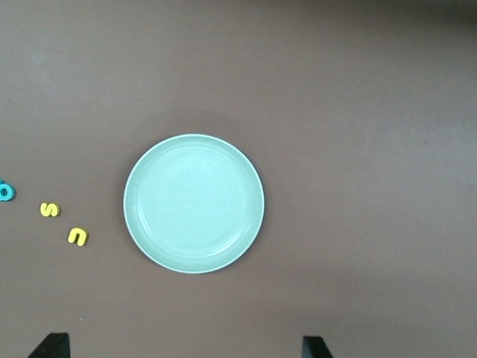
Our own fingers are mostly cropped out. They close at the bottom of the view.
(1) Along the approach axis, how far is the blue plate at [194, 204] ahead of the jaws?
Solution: About 418 millimeters along the axis.
